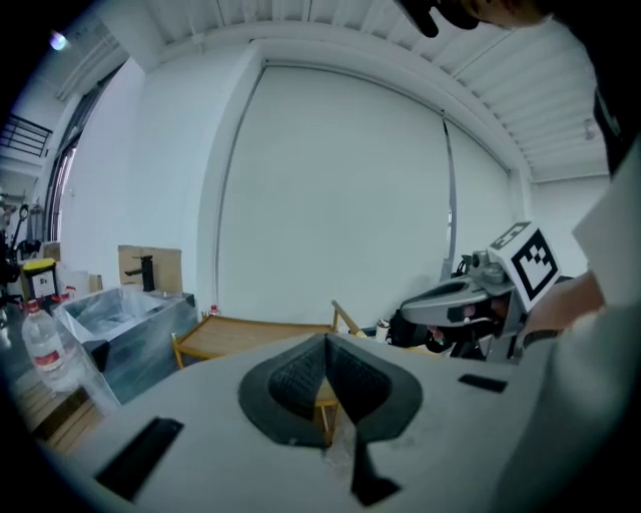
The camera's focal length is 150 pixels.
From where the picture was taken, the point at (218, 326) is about 60.1 centimeters away.
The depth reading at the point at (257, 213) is 80.8 centimeters.
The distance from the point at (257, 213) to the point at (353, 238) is 58.7 centimeters.
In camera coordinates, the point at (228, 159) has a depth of 74.3 centimeters.
